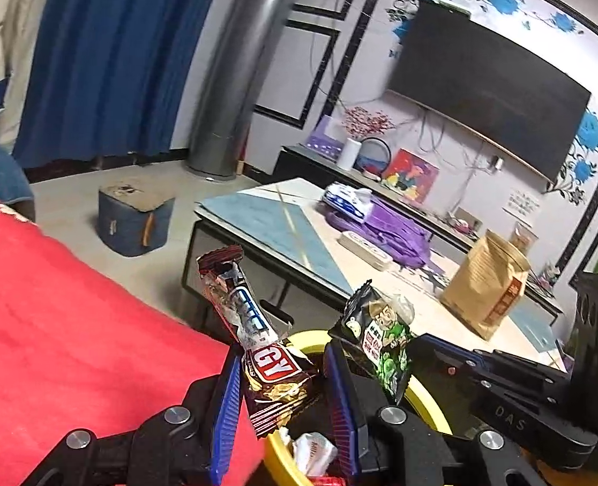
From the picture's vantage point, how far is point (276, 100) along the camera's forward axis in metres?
2.31

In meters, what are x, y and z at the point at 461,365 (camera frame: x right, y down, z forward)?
(0.104, 0.074, 0.180)

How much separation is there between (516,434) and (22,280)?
37.6 cm

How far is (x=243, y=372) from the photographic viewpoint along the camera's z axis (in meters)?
0.11

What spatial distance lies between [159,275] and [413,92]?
1.79 metres

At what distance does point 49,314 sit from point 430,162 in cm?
214.2

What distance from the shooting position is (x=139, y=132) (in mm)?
1920

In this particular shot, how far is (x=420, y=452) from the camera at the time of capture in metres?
0.06

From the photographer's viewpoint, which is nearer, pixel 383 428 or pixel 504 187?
pixel 383 428

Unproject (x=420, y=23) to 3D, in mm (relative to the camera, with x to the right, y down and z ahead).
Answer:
(795, -1440, 1687)

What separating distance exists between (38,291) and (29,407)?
0.385 ft

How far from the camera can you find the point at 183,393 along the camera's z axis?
204 millimetres

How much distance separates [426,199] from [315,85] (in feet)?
3.61

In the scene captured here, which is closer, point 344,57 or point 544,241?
point 544,241

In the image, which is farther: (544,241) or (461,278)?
(544,241)

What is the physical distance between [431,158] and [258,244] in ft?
5.32

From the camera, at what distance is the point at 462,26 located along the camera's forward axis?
1.57 metres

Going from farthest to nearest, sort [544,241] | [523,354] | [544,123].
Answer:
[544,241], [544,123], [523,354]

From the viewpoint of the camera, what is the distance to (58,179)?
1.53 meters

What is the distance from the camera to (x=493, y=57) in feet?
5.09

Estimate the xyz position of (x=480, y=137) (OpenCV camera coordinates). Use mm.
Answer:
(1128, -680, 1763)

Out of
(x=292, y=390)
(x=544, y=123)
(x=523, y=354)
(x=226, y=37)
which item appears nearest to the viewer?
(x=292, y=390)

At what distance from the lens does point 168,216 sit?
1300 mm
